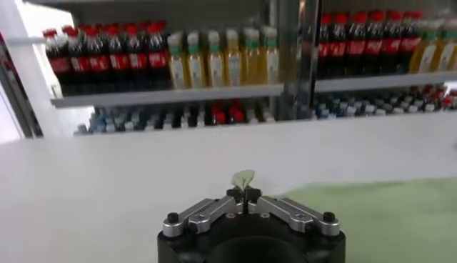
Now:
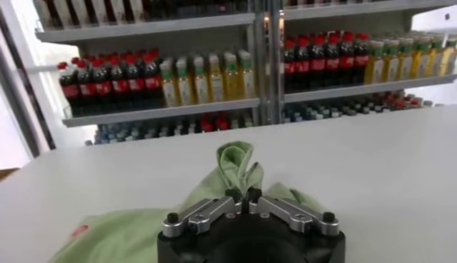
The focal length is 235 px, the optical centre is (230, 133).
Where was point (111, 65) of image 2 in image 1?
[109, 36]
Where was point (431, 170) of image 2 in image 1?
out of view
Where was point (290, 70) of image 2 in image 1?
[322, 52]
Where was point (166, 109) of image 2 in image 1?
[173, 93]
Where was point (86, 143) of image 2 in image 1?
[79, 128]
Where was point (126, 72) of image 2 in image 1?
[126, 46]
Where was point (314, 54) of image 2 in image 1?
[353, 34]
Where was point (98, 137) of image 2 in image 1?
[94, 121]
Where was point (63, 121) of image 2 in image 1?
[52, 100]
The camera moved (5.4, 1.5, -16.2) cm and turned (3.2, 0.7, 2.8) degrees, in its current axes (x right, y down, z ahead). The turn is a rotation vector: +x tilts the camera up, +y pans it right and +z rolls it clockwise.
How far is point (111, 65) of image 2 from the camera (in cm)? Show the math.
Match in image 1: (109, 36)
Lens distortion: small
With the camera's turn undone = (109, 36) rotated by (-3.2, -0.7, -2.8) degrees = (104, 56)
Disparity in y = 56 - 65 = -9 px, too small to triangulate
Depth: about 101.0 cm
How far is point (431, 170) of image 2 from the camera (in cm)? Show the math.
Match in image 1: out of view, so can't triangulate
Depth: about 38.2 cm
